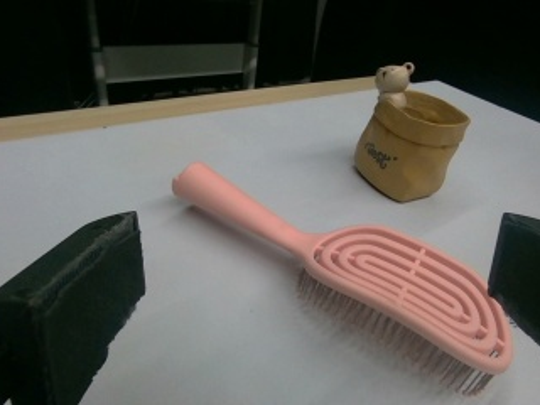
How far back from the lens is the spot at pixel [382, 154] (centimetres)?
31.4 centimetres
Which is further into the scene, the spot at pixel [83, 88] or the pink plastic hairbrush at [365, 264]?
the spot at pixel [83, 88]
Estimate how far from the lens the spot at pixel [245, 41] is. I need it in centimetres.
189.2 centimetres
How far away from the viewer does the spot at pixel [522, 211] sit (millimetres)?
343 millimetres
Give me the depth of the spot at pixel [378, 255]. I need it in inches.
8.6 inches
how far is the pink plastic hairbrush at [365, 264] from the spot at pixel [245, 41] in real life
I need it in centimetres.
190.0 centimetres
